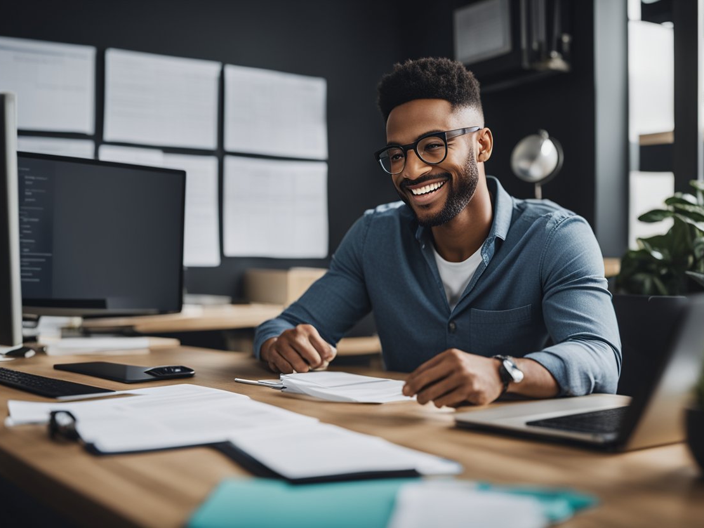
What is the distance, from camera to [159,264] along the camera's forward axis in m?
1.73

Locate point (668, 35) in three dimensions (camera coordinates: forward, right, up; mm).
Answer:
(2823, 1297, 935)

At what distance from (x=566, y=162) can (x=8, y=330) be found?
230 cm

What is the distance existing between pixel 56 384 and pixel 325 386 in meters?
0.44

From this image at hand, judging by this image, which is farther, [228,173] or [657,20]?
[228,173]

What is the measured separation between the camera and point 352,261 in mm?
1714

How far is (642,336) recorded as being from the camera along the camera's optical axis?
145cm

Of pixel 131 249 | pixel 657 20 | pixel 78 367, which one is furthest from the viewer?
pixel 657 20

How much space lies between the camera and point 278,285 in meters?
2.87

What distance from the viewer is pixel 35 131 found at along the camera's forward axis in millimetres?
2686

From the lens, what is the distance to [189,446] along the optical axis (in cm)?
73

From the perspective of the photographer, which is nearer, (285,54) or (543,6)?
(543,6)

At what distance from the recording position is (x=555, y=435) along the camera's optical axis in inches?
29.5

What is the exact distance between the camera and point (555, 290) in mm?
1326

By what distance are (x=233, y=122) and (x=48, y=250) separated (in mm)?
1641

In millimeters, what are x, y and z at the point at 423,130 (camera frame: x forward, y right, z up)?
(1498, 154, 290)

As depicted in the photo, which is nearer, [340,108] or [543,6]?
[543,6]

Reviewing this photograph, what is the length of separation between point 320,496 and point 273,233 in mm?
2729

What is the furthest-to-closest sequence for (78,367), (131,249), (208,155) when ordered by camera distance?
(208,155) > (131,249) > (78,367)

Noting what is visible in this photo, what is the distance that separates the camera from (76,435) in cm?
76

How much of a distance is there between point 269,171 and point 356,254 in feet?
5.30

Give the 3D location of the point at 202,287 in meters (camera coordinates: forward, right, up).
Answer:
(3.03, -0.65, -0.10)

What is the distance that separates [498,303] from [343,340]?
1.59 meters
